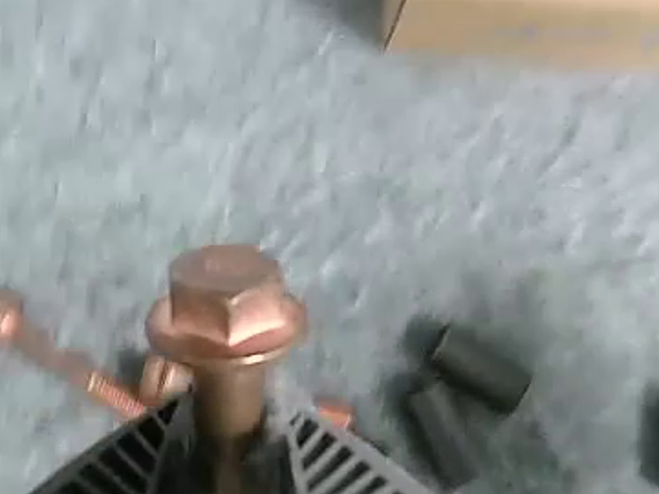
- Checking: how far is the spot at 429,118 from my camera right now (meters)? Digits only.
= 0.303
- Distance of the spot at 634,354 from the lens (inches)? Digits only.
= 11.5
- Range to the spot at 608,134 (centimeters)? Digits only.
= 30.6
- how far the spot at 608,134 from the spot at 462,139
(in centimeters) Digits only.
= 5.1
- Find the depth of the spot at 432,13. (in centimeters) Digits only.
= 28.2
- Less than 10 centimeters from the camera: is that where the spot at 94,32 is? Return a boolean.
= false
